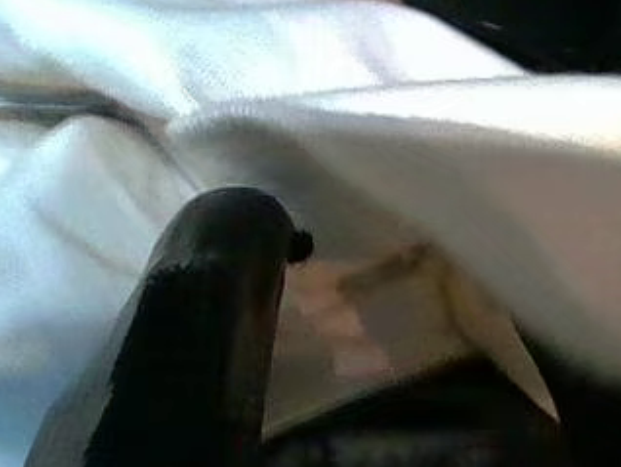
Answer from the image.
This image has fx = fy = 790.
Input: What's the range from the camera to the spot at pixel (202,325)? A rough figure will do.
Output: Maybe 7cm.
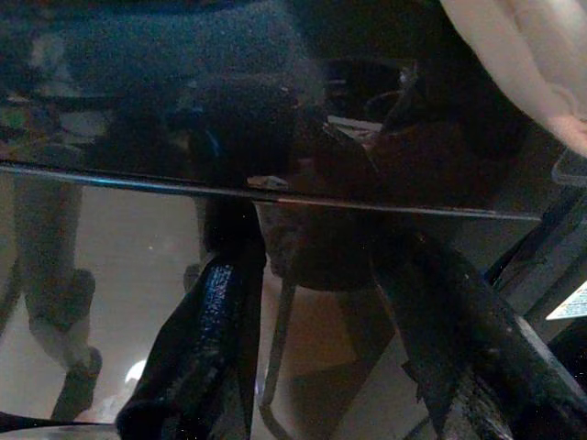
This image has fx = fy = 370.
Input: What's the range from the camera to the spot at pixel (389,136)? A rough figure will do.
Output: Maybe 8cm.
